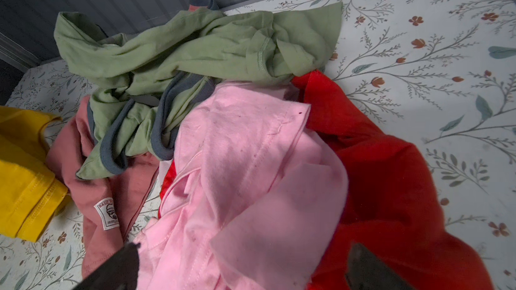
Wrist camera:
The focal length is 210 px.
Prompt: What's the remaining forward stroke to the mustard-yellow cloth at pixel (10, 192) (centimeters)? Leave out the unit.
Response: 16.5

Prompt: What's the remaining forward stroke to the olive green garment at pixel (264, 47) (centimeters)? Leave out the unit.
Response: 21.3

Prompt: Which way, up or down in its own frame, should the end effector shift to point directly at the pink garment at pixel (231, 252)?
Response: down

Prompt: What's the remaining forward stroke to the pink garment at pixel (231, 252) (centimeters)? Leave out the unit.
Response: 2.2

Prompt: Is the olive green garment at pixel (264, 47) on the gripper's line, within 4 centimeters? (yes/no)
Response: No.

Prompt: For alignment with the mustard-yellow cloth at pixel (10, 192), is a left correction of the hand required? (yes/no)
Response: Yes.

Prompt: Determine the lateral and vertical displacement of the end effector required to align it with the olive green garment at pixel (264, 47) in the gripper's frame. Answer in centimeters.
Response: right 2.7; up 6.1

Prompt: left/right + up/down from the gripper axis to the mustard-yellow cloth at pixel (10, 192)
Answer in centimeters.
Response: left 31.7; down 10.7

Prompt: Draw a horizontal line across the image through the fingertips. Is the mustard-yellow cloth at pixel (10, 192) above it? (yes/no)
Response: Yes.

